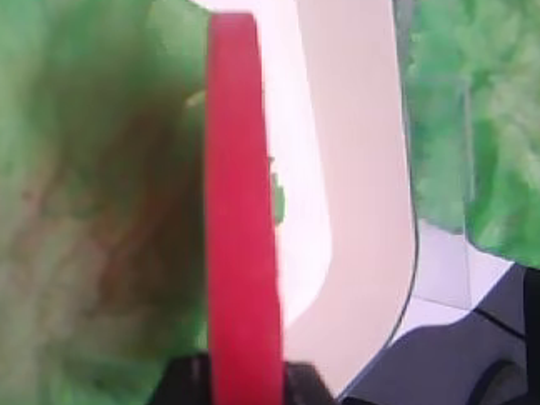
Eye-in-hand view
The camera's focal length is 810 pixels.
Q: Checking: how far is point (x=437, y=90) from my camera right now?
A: Seen from the camera, point (x=437, y=90) lies at a depth of 251 mm.
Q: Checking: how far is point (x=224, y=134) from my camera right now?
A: Seen from the camera, point (x=224, y=134) lies at a depth of 102 mm.
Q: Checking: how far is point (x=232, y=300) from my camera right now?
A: Seen from the camera, point (x=232, y=300) lies at a depth of 95 mm.
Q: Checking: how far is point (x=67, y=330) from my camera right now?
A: Seen from the camera, point (x=67, y=330) lies at a depth of 150 mm.
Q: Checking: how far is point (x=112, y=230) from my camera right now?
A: Seen from the camera, point (x=112, y=230) lies at a depth of 153 mm.
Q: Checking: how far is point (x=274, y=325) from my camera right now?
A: Seen from the camera, point (x=274, y=325) lies at a depth of 95 mm.
